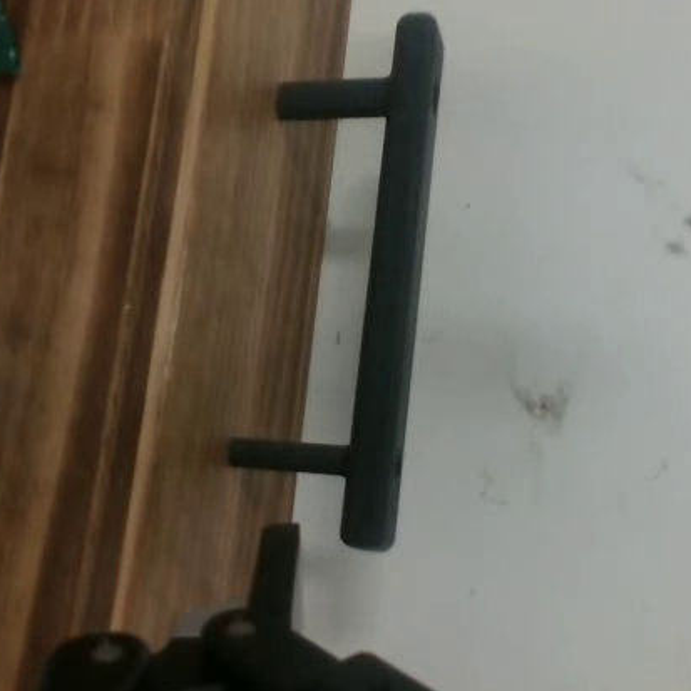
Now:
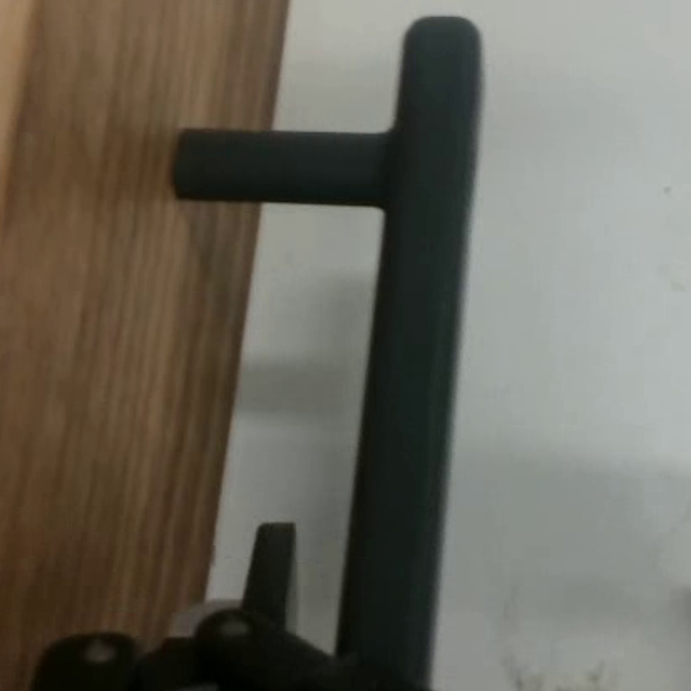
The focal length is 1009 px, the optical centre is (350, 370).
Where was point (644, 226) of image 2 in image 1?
[591, 129]
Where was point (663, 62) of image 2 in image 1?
[603, 27]
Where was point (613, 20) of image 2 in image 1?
[572, 2]
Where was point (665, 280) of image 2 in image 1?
[602, 161]
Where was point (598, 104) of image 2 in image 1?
[562, 55]
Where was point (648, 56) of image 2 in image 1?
[593, 23]
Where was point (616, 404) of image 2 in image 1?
[573, 236]
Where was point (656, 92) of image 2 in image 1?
[598, 46]
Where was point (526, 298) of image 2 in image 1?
[519, 178]
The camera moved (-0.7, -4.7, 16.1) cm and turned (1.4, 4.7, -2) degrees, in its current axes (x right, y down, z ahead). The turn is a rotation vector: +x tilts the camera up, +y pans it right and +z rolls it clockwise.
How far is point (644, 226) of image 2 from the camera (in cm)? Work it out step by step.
Match in image 1: (591, 129)
Lens distortion: small
With the camera's turn undone = (591, 129) rotated by (-1.4, -4.7, 2) degrees = (512, 166)
Parallax in x = 512 - 644 = -132 px
Pixels from centre = 512 - 350 = 162 px
Depth = (focal length × move right - pixels from centre × move ahead) / parallax = (1009 × (-0.7) - 162 × 16.1) / (-132) = (-706.3 - 2608.2) / (-132) = -3314.5 / (-132) = 25.1 cm
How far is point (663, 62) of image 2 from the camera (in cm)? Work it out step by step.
Match in image 1: (603, 27)
Lens distortion: small
With the camera's turn undone = (603, 27) rotated by (-1.4, -4.7, 2) degrees = (526, 67)
Parallax in x = 526 - 663 = -137 px
Pixels from centre = 526 - 350 = 176 px
Depth = (focal length × move right - pixels from centre × move ahead) / parallax = (1009 × (-0.7) - 176 × 16.1) / (-137) = (-706.3 - 2833.6) / (-137) = -3539.9 / (-137) = 25.8 cm
